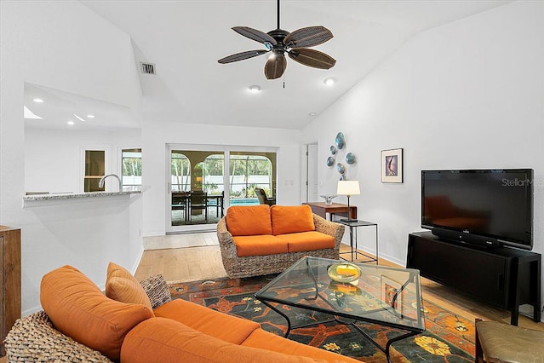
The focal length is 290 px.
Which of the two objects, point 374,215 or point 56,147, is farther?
point 56,147

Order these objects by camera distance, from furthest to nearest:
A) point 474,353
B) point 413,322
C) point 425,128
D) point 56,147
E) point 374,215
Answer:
point 56,147
point 374,215
point 425,128
point 474,353
point 413,322

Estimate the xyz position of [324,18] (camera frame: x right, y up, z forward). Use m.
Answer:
(0.63, 1.95, 3.52)

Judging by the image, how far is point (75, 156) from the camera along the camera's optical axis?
227 inches

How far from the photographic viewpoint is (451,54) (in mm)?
3458

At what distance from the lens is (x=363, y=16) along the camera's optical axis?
138 inches

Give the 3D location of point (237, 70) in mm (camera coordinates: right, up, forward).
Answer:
(-544, 1733, 4601)

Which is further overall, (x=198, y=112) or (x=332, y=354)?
(x=198, y=112)

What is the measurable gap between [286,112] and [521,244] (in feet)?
15.2

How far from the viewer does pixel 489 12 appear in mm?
3050

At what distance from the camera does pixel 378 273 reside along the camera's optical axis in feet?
8.38

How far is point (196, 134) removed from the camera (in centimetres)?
663

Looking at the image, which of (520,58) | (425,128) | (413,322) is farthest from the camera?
(425,128)

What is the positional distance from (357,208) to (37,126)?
5.90 metres

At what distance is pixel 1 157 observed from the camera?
7.66ft

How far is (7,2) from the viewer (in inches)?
92.9

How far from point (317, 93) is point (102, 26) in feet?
11.4

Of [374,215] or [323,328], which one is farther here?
[374,215]

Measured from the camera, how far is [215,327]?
5.12 feet

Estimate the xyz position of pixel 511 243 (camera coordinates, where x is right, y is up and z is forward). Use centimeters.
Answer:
(224, -58, 276)

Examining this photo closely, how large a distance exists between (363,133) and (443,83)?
1579mm

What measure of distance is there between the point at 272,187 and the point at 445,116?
4491mm

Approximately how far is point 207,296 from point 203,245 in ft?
8.03
